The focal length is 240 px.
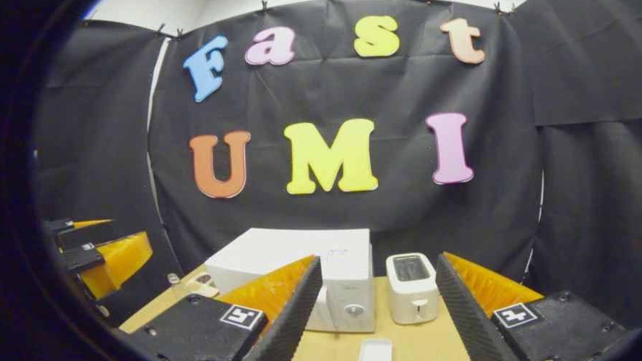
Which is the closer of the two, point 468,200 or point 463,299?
point 463,299

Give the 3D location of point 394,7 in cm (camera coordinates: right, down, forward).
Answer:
(28.0, -90.2, 73.9)

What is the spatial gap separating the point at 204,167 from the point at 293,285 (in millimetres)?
947

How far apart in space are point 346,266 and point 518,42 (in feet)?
4.154

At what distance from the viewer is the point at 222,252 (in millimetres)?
587

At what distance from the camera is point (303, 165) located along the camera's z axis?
35.72 inches

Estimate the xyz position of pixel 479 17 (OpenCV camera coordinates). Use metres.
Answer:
(0.706, -0.902, 0.640)

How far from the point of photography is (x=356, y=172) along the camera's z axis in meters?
0.870

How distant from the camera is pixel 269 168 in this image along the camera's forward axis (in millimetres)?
902

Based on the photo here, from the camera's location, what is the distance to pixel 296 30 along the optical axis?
0.843m

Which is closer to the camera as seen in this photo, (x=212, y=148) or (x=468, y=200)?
(x=468, y=200)

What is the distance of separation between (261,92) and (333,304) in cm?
88.2

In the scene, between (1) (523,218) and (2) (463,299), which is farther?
(1) (523,218)

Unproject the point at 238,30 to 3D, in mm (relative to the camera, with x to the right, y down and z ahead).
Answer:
(-445, -780, 836)

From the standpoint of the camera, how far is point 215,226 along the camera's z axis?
92.3 centimetres

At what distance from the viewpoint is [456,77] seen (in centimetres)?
73.1

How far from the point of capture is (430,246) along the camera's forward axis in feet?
2.695

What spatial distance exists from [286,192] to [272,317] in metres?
0.847

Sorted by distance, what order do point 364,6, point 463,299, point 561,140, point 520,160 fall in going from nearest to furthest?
point 463,299, point 561,140, point 520,160, point 364,6

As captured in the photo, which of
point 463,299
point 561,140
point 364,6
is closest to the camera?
point 463,299

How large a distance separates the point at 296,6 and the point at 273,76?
1.508ft

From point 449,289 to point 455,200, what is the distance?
81.2 cm

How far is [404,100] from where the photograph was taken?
79.5 cm
